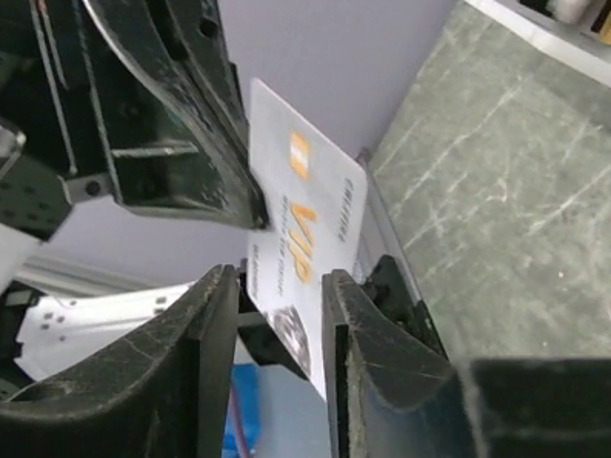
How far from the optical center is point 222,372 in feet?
0.411

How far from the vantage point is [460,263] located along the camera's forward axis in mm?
491

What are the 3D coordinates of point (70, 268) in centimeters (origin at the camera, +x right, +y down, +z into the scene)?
(-30.4, 5.0, 78.0)

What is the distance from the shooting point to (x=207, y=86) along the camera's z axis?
20.1 cm

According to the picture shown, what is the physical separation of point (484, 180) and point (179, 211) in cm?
34.3

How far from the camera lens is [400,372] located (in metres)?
0.081

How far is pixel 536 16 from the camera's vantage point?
429 millimetres

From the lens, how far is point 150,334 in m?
0.100

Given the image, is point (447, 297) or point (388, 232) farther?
point (388, 232)

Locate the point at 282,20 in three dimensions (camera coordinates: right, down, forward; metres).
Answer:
(-0.025, -0.228, 0.651)

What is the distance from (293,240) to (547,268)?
269 mm

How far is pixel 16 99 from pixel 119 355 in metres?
0.260

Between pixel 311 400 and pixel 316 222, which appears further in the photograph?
pixel 311 400

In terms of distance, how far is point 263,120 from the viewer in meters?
0.179

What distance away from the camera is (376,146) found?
747 mm

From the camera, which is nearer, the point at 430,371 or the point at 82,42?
the point at 430,371

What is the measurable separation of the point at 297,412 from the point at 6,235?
436 millimetres

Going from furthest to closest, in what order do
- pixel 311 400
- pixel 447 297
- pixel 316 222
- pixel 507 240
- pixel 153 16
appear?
1. pixel 311 400
2. pixel 447 297
3. pixel 507 240
4. pixel 153 16
5. pixel 316 222

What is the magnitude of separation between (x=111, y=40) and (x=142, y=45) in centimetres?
1.0

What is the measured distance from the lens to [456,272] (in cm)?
49.4

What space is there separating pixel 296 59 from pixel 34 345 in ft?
1.318

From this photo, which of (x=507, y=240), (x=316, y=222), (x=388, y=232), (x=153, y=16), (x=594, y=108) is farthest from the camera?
(x=388, y=232)

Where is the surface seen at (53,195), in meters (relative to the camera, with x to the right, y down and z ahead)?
(-0.140, -0.018, 0.333)
